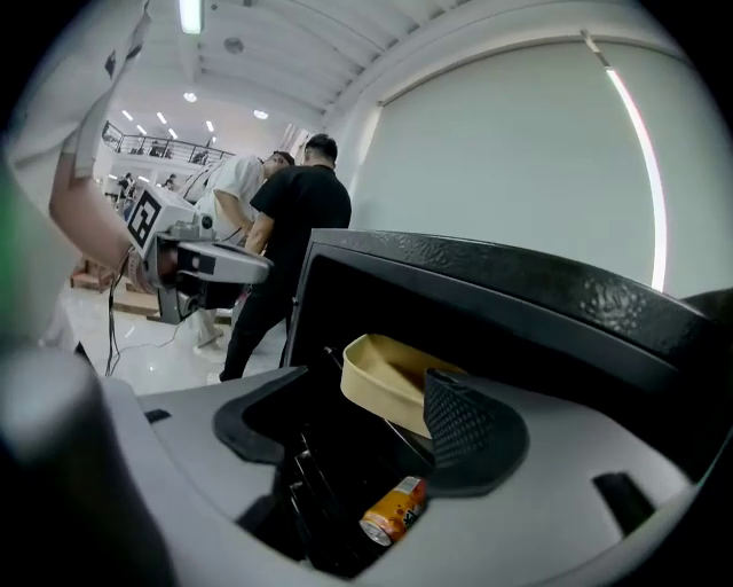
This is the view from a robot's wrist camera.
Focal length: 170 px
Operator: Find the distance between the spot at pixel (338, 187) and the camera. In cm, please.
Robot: 78
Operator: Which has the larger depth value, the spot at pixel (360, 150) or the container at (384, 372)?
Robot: spot at pixel (360, 150)
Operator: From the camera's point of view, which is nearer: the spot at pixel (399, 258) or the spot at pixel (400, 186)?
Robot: spot at pixel (399, 258)
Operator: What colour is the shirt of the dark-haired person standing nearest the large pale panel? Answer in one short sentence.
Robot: The shirt is black.
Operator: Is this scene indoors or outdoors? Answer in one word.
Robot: Indoors
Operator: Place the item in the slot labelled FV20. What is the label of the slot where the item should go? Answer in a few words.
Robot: Slot FV20
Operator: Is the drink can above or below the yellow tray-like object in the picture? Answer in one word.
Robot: Below
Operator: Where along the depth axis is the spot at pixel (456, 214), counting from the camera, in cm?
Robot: 67
